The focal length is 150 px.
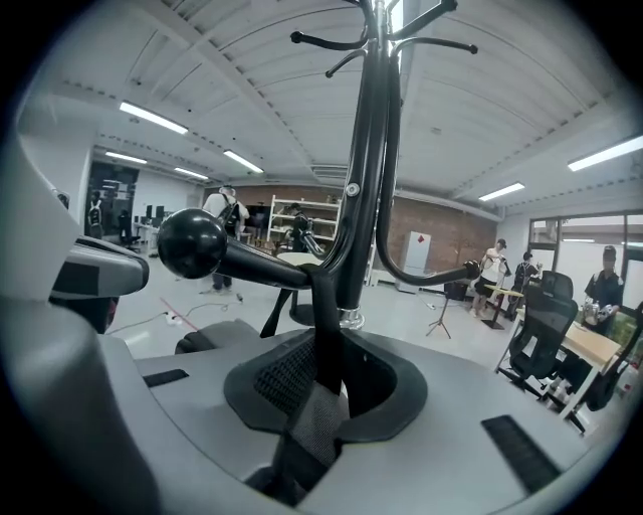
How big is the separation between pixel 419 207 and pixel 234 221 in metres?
4.192

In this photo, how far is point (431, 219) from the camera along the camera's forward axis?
352.2 cm

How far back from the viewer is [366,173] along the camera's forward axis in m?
0.123

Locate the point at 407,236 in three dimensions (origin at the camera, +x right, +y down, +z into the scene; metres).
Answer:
(1.984, -0.508, 3.529)

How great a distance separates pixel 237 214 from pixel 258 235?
104.57 inches

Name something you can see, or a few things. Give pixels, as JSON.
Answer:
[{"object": "ball-tipped hook", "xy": [192, 242]}]

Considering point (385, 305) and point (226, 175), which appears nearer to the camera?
point (385, 305)

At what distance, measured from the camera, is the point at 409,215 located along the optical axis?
3687 mm

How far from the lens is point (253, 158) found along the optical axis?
3346 mm

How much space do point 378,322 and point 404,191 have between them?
338.4cm

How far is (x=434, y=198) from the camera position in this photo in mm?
3398

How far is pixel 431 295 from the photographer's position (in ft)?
11.256

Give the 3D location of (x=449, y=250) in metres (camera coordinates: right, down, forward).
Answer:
(3.225, -0.166, 3.401)

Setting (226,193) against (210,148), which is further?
(210,148)

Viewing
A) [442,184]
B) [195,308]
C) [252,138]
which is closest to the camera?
[195,308]

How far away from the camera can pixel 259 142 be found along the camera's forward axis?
2619 mm

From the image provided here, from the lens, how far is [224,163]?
11.252ft

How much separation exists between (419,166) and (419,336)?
10.510 feet
